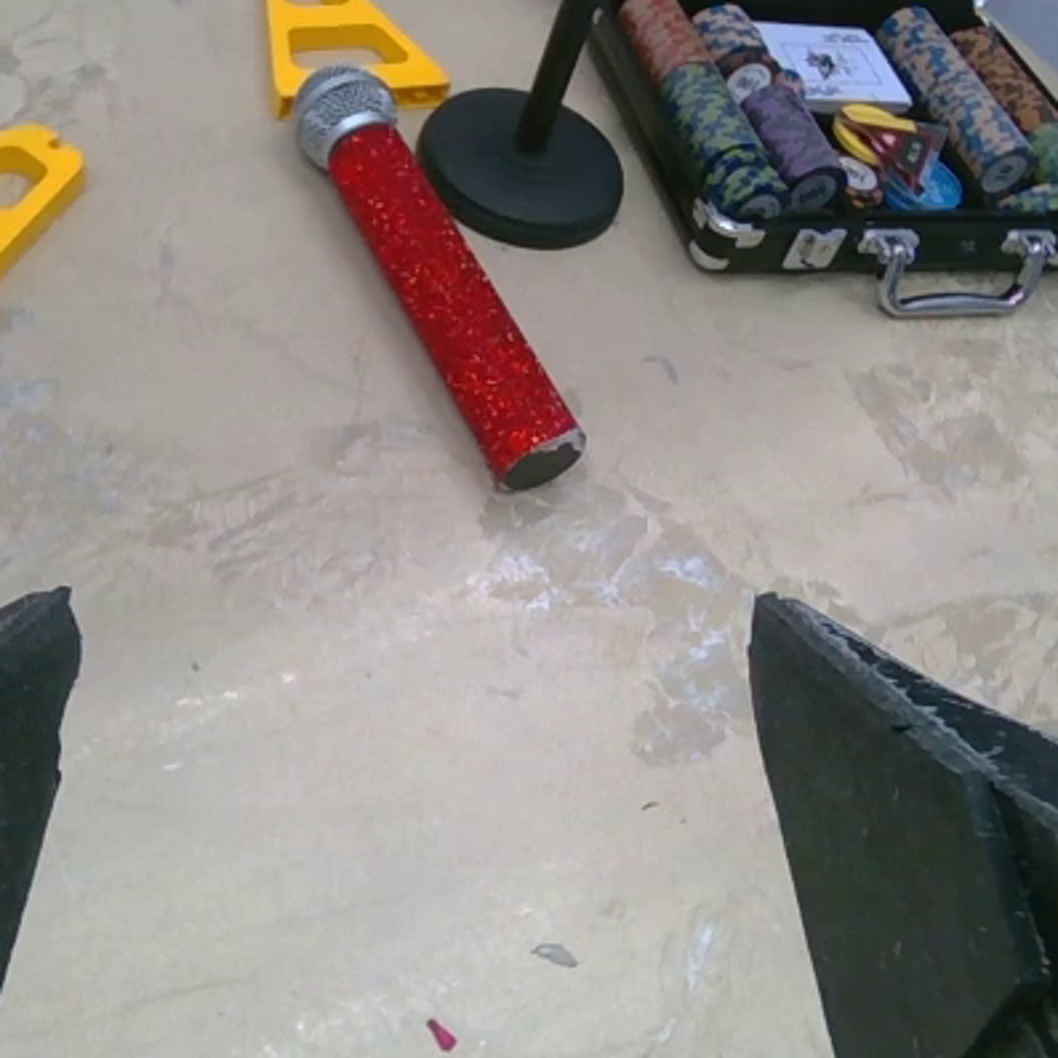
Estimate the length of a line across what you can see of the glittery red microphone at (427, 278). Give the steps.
True size ~ 3.8 cm
Edges: (398, 295), (472, 253)
Apparent size = sqrt((472 - 398)**2 + (295 - 253)**2) = 85 px
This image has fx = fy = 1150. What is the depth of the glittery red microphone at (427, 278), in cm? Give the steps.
Depth = focal length * true size / apparent size = 1150 * 3.8 / 85 = 51.4 cm
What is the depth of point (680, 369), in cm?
54.5
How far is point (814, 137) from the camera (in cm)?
60.6
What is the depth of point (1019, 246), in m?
0.620
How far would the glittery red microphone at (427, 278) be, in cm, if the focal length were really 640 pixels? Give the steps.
Depth = focal length * true size / apparent size = 640 * 3.8 / 85 = 28.6 cm
